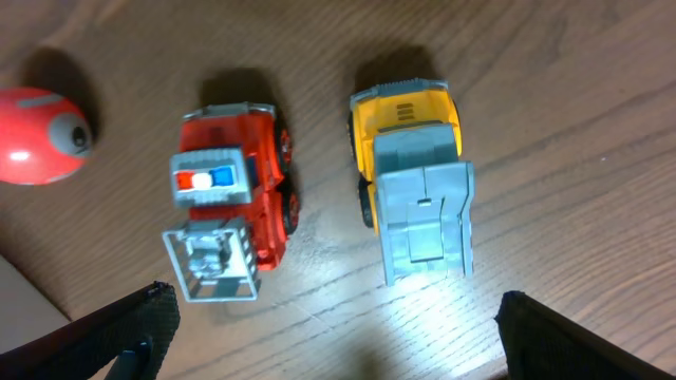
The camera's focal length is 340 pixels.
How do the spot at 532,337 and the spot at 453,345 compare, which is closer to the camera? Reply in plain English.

In the comparison between the spot at 532,337 and the spot at 453,345, the closer to the camera is the spot at 532,337.

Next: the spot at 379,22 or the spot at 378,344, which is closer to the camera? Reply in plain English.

Measured from the camera, the closer of the spot at 379,22 and the spot at 378,344 is the spot at 379,22.

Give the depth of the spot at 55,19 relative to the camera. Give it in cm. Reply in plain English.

In camera coordinates, the spot at 55,19 has a depth of 21.6 cm.

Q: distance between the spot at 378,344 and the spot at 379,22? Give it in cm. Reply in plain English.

A string stretched from the spot at 378,344 to the spot at 379,22 would measure 23.6 cm.

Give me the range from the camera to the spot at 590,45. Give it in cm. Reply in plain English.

Measured from the camera, the spot at 590,45 is 20.3 cm away.

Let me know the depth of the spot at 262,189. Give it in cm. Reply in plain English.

From the lens, the spot at 262,189 is about 19.0 cm away.

